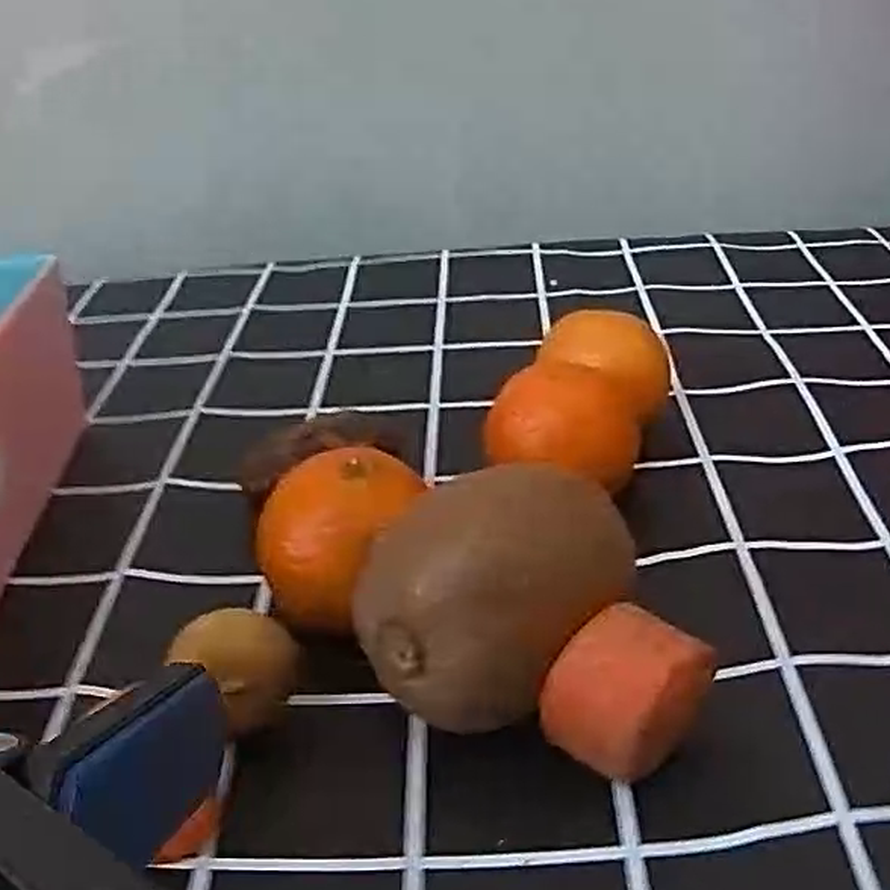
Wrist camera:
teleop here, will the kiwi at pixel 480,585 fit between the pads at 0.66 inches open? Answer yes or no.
no
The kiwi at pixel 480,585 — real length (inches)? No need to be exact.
2 inches
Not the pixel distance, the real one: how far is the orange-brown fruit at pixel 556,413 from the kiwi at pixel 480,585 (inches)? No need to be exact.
4 inches
